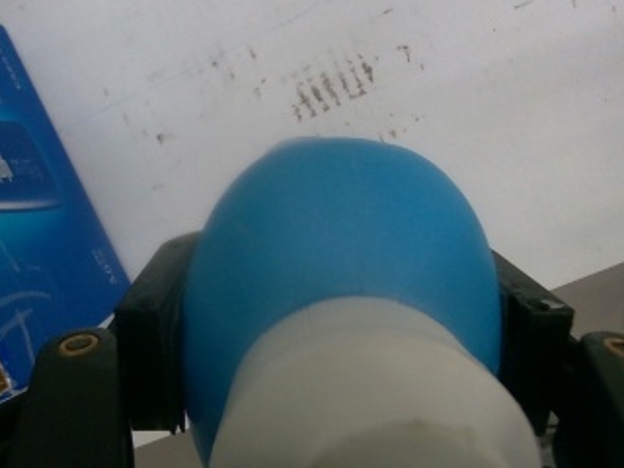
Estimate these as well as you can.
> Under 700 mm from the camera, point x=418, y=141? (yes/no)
Yes
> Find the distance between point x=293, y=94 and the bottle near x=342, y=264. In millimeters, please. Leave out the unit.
303
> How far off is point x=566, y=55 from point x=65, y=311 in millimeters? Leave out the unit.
428
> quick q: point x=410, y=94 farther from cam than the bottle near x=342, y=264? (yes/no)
Yes
